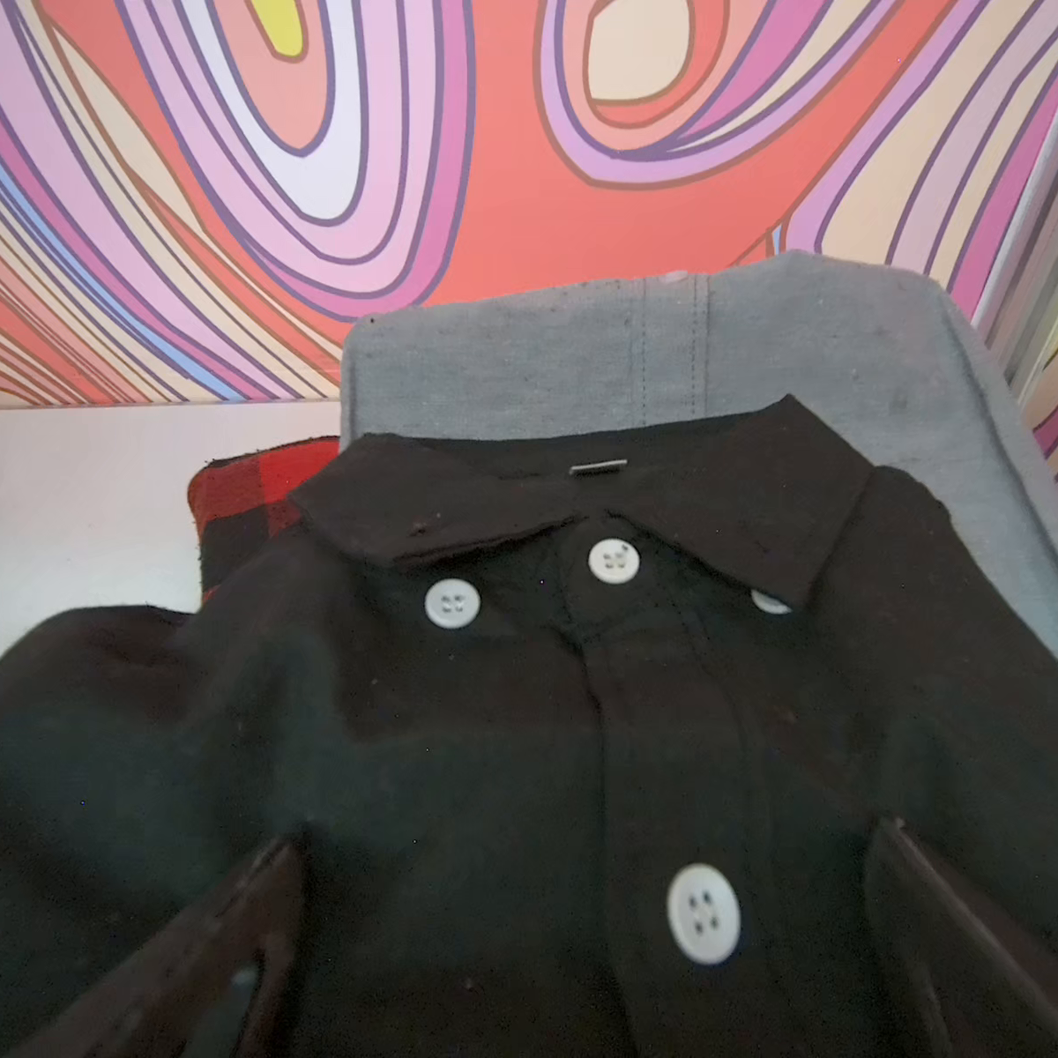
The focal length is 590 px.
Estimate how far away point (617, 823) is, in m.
0.10
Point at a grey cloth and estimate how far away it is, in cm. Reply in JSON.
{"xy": [615, 354], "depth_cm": 22.9}
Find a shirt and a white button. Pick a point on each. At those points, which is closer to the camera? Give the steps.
Shirt: at (550, 689), depth ≈ 12.0 cm
White button: at (704, 909), depth ≈ 9.2 cm
Comparison: 9.2 < 12.0
Closer: white button
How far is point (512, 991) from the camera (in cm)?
8.9
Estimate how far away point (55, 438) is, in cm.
37.5
